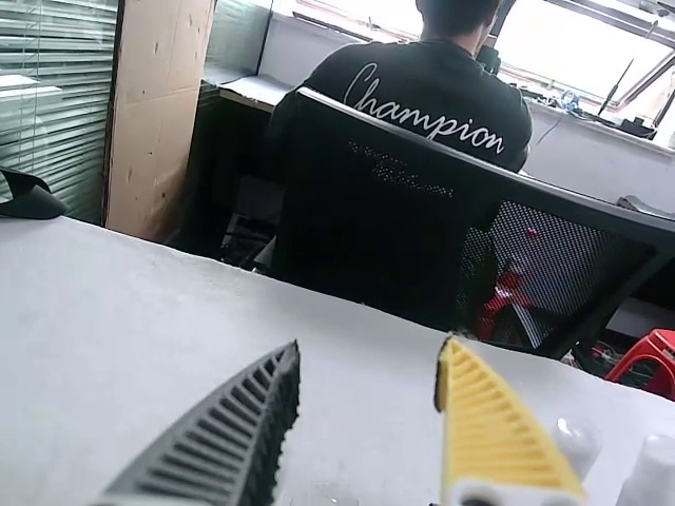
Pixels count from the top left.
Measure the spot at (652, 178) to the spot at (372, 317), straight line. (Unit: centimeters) Approximately 223.0cm
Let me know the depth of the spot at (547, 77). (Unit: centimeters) Approximately 237.0cm
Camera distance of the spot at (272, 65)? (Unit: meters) Approximately 2.059m
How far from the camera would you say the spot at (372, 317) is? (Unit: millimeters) Approximately 498mm
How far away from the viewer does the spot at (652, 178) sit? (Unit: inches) Approximately 86.0in
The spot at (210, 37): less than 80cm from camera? No
